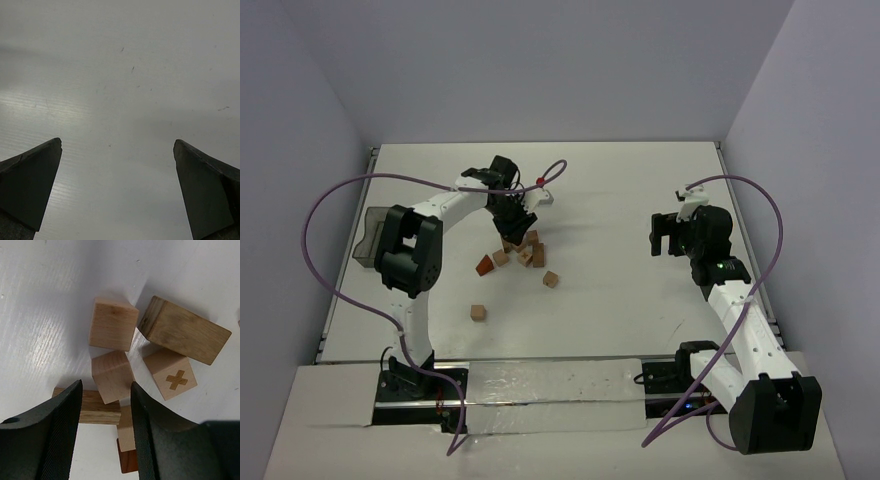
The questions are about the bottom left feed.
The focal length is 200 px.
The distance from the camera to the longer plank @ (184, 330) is 13.9 centimeters.
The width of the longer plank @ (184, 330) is 2.9 centimeters.
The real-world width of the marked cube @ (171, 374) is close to 3.0 centimeters.
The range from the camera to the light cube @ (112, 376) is 14.5 centimeters.
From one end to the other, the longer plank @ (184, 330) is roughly 6.4 centimeters.
